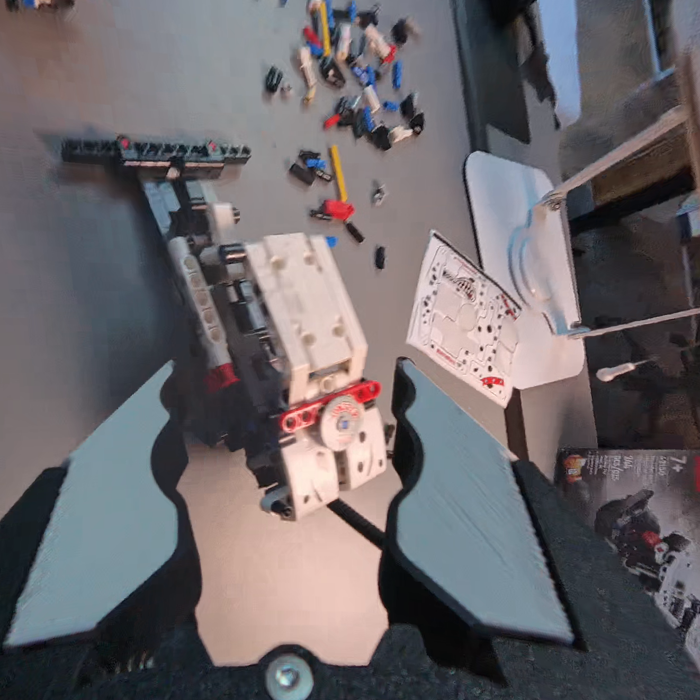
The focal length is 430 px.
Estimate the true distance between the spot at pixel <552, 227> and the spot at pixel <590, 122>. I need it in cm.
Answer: Approximately 260.3cm.
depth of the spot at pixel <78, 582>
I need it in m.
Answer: It's roughly 0.057m from the lens.
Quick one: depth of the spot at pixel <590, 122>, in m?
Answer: 2.665m, roughly.
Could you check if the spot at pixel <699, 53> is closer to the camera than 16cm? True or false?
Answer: False
